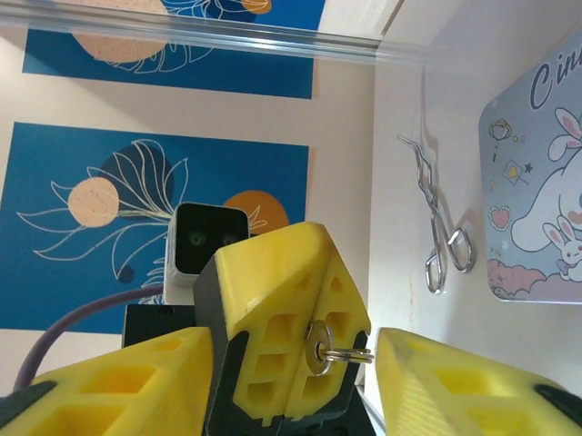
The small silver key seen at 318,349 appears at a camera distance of eleven centimetres.
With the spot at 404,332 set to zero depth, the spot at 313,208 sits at sixty-seven centimetres.
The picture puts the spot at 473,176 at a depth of thirty-eight centimetres.
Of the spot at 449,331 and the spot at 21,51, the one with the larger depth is the spot at 21,51.
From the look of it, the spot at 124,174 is seventy-four centimetres from the camera.
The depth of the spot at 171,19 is seventy-six centimetres.
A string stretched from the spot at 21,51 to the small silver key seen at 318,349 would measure ninety-five centimetres.
